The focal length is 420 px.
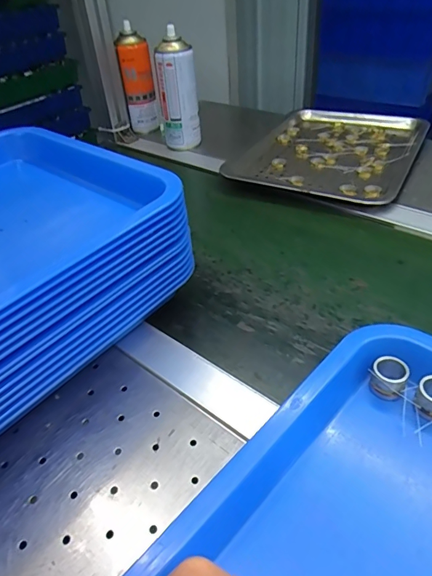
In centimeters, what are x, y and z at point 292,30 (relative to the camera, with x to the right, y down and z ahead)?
(30.7, -104.1, 170.0)

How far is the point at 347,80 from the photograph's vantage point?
1.669 metres

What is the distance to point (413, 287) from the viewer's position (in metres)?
0.428

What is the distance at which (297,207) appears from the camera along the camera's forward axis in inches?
22.06

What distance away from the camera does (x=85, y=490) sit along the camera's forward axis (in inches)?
11.47

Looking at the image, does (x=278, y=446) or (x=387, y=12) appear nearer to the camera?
(x=278, y=446)

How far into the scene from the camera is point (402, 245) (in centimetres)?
48.2

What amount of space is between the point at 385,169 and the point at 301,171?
0.400 ft

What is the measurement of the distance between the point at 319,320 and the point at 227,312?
9.0 centimetres

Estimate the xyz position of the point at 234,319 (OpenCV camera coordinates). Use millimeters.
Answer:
(18, 31, 413)

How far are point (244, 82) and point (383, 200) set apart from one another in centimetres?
157.7

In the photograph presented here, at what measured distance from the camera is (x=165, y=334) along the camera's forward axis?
15.78 inches

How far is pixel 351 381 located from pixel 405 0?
1641mm

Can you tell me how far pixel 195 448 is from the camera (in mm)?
309

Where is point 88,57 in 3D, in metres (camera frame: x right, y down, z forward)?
(-0.218, -0.393, 0.717)

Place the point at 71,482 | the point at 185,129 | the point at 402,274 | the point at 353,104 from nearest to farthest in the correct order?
the point at 71,482 → the point at 402,274 → the point at 185,129 → the point at 353,104

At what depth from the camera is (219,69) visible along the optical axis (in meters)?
1.640

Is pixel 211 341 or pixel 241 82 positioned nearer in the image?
pixel 211 341

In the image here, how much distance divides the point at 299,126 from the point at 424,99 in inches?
42.73

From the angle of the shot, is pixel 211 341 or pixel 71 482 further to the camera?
pixel 211 341

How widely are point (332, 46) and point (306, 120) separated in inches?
43.98

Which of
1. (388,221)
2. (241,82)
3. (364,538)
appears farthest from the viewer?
(241,82)

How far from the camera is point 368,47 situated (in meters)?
1.591
